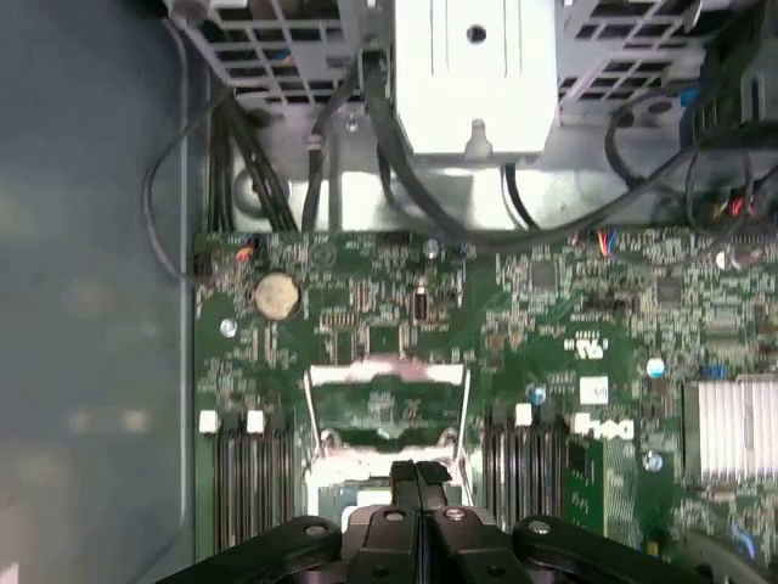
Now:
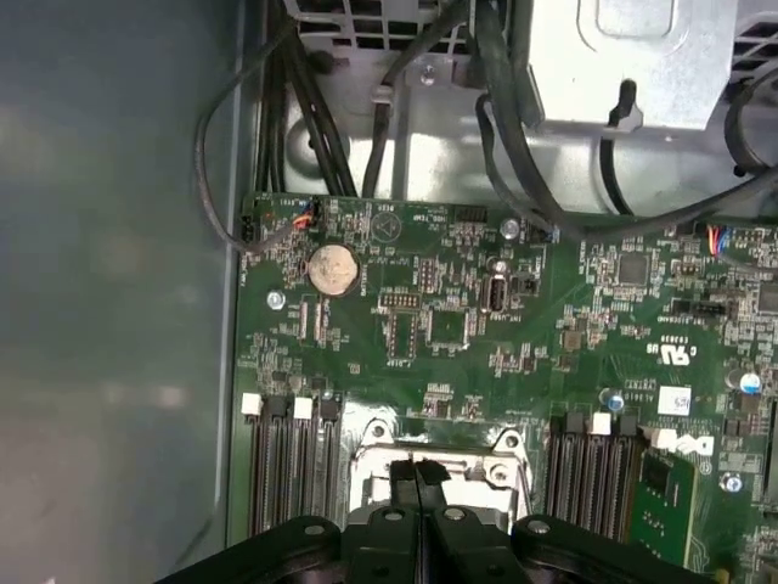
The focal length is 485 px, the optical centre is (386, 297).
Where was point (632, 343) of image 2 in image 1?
[550, 341]
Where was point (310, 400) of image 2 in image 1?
[261, 413]
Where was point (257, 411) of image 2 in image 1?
[214, 429]
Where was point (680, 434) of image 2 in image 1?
[602, 421]
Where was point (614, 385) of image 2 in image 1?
[538, 380]
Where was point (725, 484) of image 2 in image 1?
[648, 464]
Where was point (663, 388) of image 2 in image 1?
[582, 380]
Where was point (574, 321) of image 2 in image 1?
[496, 326]
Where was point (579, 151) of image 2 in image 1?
[490, 177]
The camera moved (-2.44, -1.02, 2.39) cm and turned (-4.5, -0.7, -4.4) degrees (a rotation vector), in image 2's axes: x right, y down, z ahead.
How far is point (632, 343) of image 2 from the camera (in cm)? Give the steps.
Same point in image 1: (550, 341)
Lens distortion: small
Without the rotation = (550, 341) rotated by (4.5, 0.7, 4.4) degrees = (553, 316)
Parallax in x = 553 − 632 = -79 px
Pixels from centre = 553 − 386 = 167 px
Depth = (focal length × move right − pixels from centre × move ahead) ÷ parallax = (485 × (-2.44) − 167 × 2.39) ÷ (-79) = (-1183.4 − 399.13) ÷ (-79) = -1582.53 ÷ (-79) = 20.0 cm
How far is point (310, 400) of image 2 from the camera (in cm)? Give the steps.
Same point in image 1: (261, 413)
Lens distortion: small
Without the rotation = (261, 413) rotated by (4.5, 0.7, 4.4) degrees = (262, 364)
Parallax in x = 262 − 310 = -48 px
Pixels from centre = 262 − 386 = -124 px
Depth = (focal length × move right − pixels from centre × move ahead) ÷ parallax = (485 × (-2.44) − (-124) × 2.39) ÷ (-48) = (-1183.4 − (-296.36)) ÷ (-48) = -887.04 ÷ (-48) = 18.5 cm
